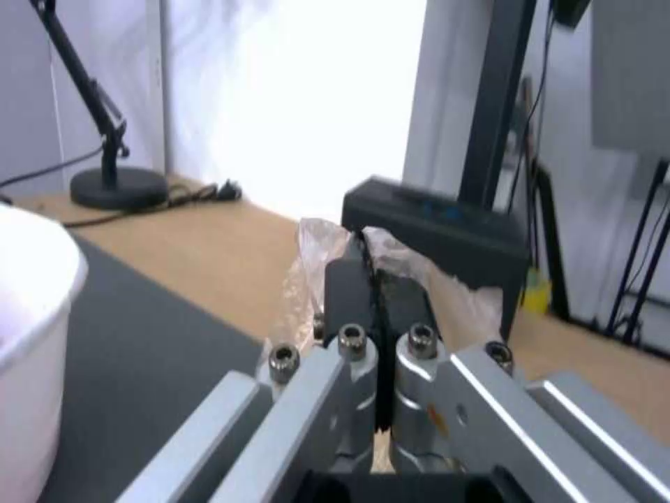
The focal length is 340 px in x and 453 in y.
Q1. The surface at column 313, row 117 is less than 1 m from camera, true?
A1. yep

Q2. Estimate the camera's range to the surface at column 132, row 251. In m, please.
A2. 0.450

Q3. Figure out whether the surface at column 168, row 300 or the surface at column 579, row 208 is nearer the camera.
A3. surface at column 168, row 300

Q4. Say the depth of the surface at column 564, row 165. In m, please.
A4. 2.216

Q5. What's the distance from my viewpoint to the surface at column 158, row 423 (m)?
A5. 0.245

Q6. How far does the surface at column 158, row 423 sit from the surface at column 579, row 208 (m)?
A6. 2.640

